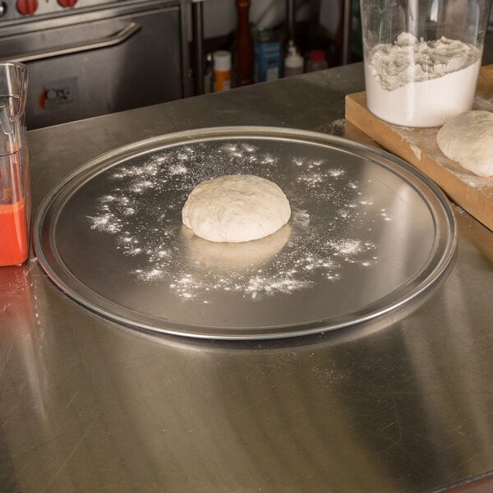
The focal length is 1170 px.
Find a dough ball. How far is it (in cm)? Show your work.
Location: (236, 209)
Endpoints: (181, 212), (288, 205)
Apparent size = √((288 - 181)² + (212 - 205)²) = 107 px
Physical size ≈ 11.9 cm
Distance from the camera = focal length · physical size / apparent size = 1170 · 11.9 / 107 = 130.1 cm
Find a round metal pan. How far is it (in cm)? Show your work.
Location: (257, 281)
Endpoints: (34, 238), (454, 232)
Apparent size = √((454 - 34)² + (238 - 232)²) = 420 px
Physical size ≈ 46.4 cm
Distance from the camera = focal length · physical size / apparent size = 1170 · 46.4 / 420 = 129.3 cm
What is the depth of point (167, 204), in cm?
134.9
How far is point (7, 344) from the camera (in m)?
1.180
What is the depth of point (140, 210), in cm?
133.7
